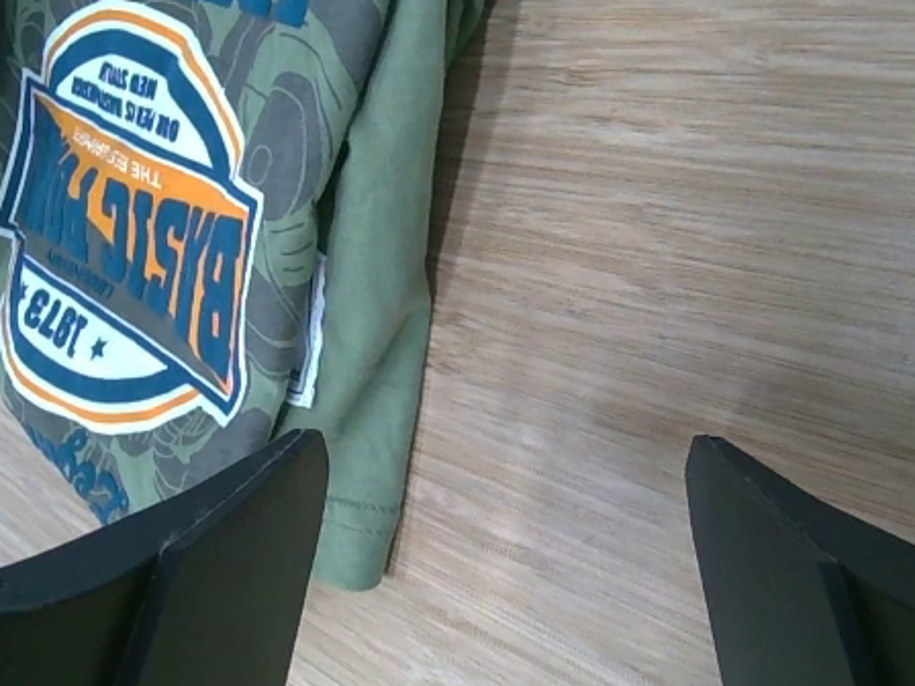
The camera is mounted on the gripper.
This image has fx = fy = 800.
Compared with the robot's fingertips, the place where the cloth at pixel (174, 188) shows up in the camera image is higher.
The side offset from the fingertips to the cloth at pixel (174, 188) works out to 4 inches left.
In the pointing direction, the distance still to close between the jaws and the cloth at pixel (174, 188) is 4 inches.
